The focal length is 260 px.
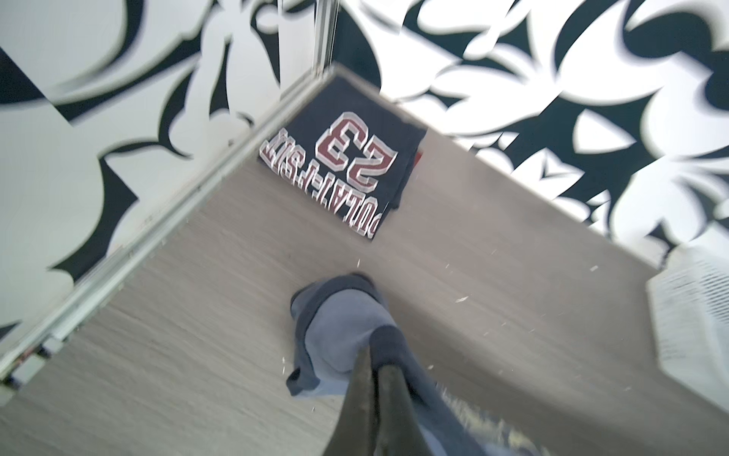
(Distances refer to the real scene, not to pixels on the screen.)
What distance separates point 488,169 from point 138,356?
0.677 metres

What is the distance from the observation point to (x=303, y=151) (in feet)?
1.351

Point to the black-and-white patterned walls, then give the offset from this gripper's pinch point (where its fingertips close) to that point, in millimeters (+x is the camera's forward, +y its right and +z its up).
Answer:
(553, 59), offset (362, 326, 319)

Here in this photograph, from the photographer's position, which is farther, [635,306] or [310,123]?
[635,306]

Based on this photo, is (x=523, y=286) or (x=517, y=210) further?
(x=517, y=210)

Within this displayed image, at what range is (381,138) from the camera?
47.2 cm

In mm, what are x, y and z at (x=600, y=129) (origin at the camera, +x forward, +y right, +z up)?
(500, 451, 167)

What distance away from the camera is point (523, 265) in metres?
0.508

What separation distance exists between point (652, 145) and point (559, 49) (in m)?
0.259

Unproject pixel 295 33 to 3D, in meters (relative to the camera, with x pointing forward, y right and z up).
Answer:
(0.494, -0.148, 0.338)

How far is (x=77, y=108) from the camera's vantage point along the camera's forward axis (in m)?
0.255

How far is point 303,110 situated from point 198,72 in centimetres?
15.4

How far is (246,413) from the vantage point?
0.296 meters

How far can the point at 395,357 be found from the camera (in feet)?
0.284

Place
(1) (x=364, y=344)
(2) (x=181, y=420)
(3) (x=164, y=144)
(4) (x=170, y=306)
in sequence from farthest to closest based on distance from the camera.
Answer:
1. (3) (x=164, y=144)
2. (4) (x=170, y=306)
3. (2) (x=181, y=420)
4. (1) (x=364, y=344)

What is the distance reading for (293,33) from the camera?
1.602 feet

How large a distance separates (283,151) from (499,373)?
472 mm

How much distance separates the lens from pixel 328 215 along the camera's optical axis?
43.1cm
